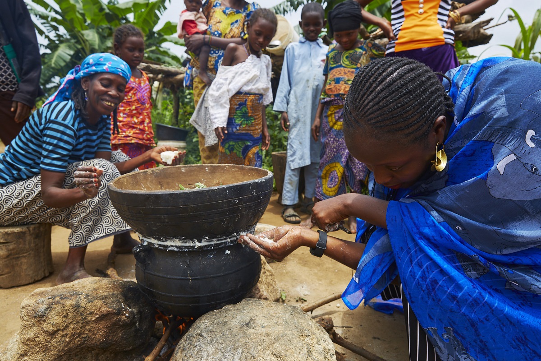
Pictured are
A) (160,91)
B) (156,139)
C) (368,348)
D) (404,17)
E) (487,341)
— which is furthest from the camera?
(160,91)

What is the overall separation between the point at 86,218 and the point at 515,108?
2550 millimetres

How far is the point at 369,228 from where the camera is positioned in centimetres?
178

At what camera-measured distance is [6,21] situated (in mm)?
3105

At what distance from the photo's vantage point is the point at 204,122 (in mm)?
3879

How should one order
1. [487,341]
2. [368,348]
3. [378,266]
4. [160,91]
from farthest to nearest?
1. [160,91]
2. [368,348]
3. [378,266]
4. [487,341]

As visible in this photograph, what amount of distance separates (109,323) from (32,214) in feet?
4.43

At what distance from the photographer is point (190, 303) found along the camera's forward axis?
5.19ft

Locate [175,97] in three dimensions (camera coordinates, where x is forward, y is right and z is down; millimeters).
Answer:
(8555, -2364, -2061)

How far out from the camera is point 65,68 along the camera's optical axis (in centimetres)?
992

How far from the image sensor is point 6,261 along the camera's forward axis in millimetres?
2475

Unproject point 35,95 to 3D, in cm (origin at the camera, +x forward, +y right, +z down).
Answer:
(322, -221, -80)

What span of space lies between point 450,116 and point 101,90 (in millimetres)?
2179

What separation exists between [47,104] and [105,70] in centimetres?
46

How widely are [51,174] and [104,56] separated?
901 millimetres

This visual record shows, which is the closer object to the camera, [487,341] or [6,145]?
[487,341]

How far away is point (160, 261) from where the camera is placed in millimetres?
1600

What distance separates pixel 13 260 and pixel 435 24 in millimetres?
3754

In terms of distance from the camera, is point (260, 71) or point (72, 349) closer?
point (72, 349)

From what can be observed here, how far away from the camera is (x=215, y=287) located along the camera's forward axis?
159 cm

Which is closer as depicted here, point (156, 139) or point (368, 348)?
point (368, 348)

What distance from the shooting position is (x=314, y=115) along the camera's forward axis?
4.40 meters

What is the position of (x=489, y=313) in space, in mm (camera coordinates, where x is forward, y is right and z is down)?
(1208, 772, 467)
